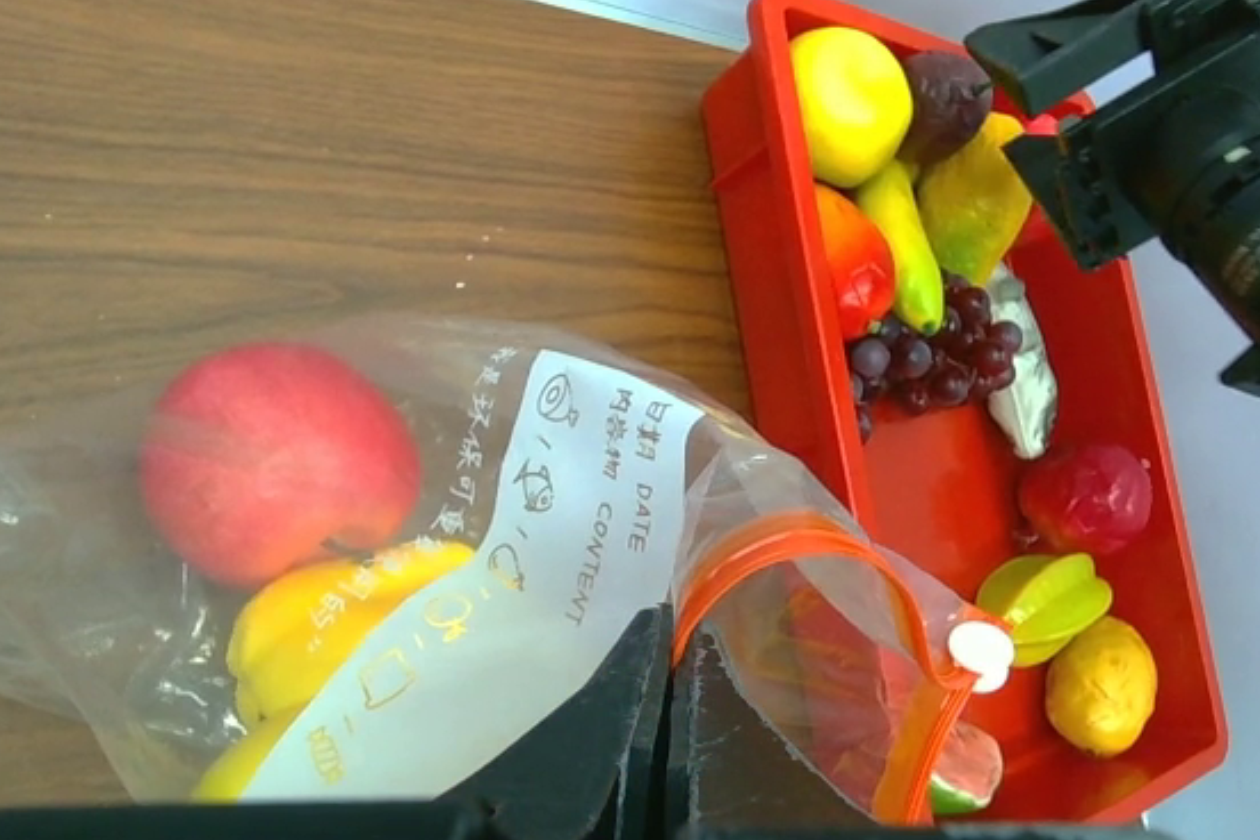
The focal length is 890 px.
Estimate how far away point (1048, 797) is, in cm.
48.7
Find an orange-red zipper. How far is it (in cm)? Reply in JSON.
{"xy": [779, 555], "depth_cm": 14.4}
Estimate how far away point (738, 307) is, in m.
0.460
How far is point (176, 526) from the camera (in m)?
0.270
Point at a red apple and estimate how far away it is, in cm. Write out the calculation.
Position in the image: (281, 459)
Opposite edges: (144, 502), (399, 415)
Size in pixels = √((399 − 144)² + (502 − 415)²) = 269 px
Physical size ≈ 8.1 cm
Distance = focal length × physical size / size in pixels = 890 × 8.1 / 269 = 26.8 cm
